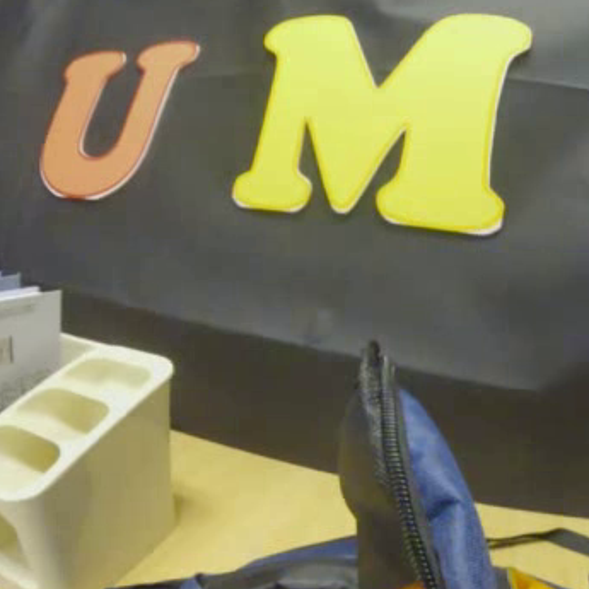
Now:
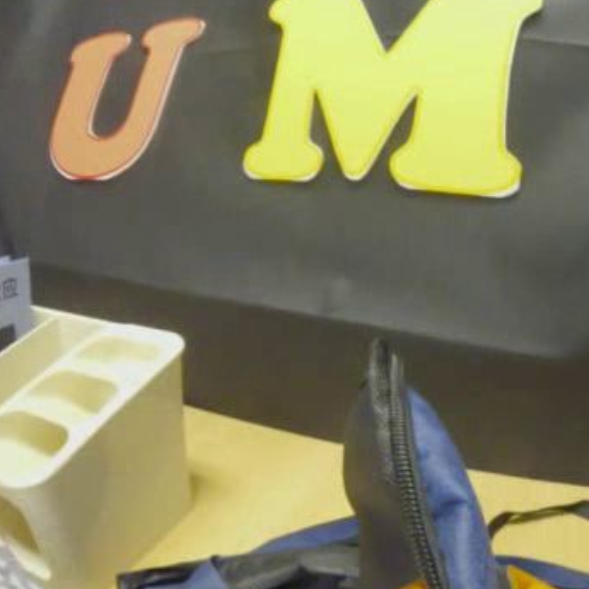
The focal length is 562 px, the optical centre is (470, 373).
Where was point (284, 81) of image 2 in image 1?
[276, 110]
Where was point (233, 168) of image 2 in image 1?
[222, 195]
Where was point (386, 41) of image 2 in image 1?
[378, 75]
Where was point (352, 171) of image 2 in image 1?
[339, 204]
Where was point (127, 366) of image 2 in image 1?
[117, 387]
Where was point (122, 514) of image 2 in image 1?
[107, 532]
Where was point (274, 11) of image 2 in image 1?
[269, 39]
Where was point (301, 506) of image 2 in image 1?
[282, 529]
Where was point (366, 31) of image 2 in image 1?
[358, 64]
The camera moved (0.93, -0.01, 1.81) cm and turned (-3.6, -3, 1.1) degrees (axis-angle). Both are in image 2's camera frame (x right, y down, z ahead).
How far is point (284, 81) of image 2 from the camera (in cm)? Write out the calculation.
Same point in image 1: (276, 110)
Lens distortion: too large to triangulate
Depth ~ 58.8 cm
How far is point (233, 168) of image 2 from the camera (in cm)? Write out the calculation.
Same point in image 1: (222, 195)
Lens distortion: too large to triangulate
Depth ~ 63.0 cm
